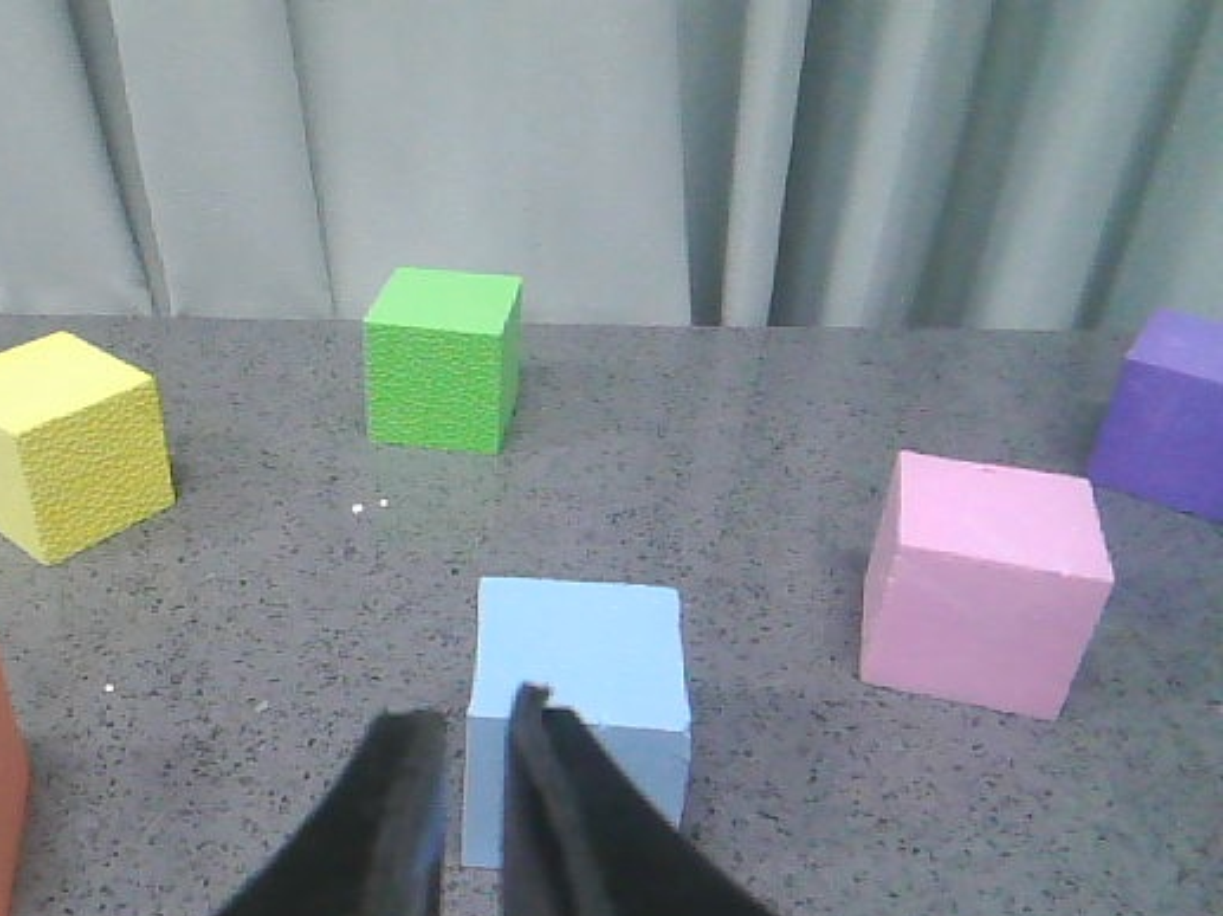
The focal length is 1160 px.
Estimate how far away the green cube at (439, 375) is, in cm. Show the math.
True size ≈ 8.1 cm
Edges: (434, 446), (447, 271)
Size in pixels = √((447 − 434)² + (446 − 271)²) = 175 px
Distance from the camera = focal length × true size ÷ size in pixels = 1160 × 8.1 ÷ 175 = 53.7 cm
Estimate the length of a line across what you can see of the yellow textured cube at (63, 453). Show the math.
True size ≈ 8.6 cm
Edges: (25, 343), (94, 542)
Size in pixels = √((94 − 25)² + (542 − 343)²) = 211 px
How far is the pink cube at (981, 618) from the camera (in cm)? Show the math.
True size ≈ 8.1 cm
Edges: (965, 700), (1012, 468)
Size in pixels = √((1012 − 965)² + (700 − 468)²) = 237 px
Distance from the camera = focal length × true size ÷ size in pixels = 1160 × 8.1 ÷ 237 = 39.6 cm
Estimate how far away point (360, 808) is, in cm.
9.4
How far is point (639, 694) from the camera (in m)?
0.308
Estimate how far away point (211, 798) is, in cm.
35.6
